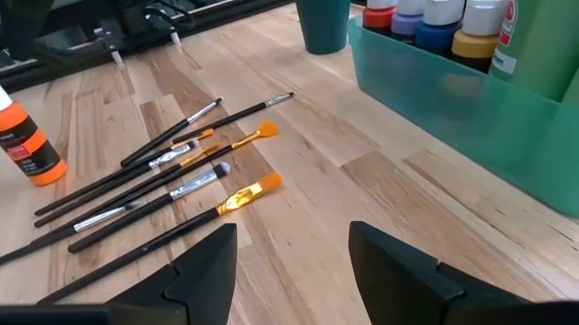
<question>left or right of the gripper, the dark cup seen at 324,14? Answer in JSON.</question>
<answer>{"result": "right"}</answer>
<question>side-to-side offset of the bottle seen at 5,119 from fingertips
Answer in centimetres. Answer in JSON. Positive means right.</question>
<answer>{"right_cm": -23}</answer>
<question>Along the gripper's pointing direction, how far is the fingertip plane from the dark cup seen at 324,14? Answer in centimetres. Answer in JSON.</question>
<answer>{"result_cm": 34}</answer>
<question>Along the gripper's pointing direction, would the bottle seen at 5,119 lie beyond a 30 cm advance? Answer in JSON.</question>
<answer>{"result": false}</answer>
